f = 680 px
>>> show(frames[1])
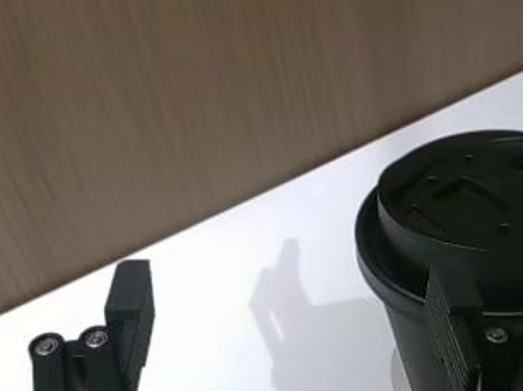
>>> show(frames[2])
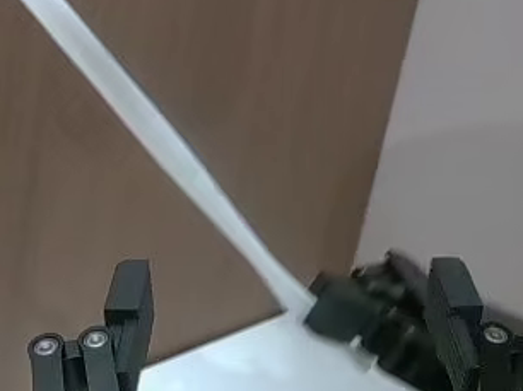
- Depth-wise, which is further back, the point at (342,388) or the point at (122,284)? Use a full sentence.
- From the camera's viewpoint, the farther of the point at (342,388) and the point at (122,284) is the point at (342,388).
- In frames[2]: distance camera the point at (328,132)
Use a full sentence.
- The scene depth at the point at (328,132) is 669 millimetres.
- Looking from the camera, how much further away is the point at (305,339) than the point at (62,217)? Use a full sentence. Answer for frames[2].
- Seen from the camera, the point at (305,339) lies further off than the point at (62,217) by about 165 millimetres.
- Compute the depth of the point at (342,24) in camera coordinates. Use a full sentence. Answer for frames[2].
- The point at (342,24) is at a depth of 617 millimetres.
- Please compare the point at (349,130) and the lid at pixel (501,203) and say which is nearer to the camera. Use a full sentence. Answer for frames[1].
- Of the lid at pixel (501,203) and the point at (349,130), the one nearer the lens is the lid at pixel (501,203).
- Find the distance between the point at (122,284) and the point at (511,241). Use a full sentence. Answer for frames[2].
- The straight-line distance between the point at (122,284) and the point at (511,241) is 548 millimetres.
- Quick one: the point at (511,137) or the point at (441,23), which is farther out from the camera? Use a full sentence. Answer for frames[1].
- When the point at (441,23) and the point at (511,137) are compared by camera distance, the farther is the point at (441,23).
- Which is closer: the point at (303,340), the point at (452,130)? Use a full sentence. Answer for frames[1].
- Between the point at (303,340) and the point at (452,130), the one that comes first in depth is the point at (303,340).
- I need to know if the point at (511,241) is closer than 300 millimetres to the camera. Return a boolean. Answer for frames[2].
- false
